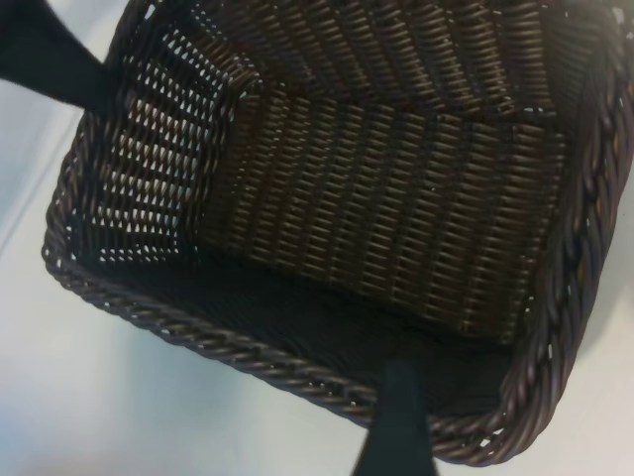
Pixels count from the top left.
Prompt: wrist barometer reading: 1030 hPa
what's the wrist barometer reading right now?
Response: the wrist barometer reads 1030 hPa.

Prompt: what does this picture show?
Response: an empty dark brown woven basket on a white surface, with blurry dark gripper fingers at the edges of the view.

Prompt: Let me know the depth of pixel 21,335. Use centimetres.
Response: 46.6 cm

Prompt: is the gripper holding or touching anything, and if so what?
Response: nothing clearly held

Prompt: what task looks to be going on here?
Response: unclear, maybe reaching toward a container

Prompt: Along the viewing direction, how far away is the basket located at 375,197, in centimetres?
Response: 32.8 cm

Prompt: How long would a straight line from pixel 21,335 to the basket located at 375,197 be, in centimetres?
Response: 35.7 cm

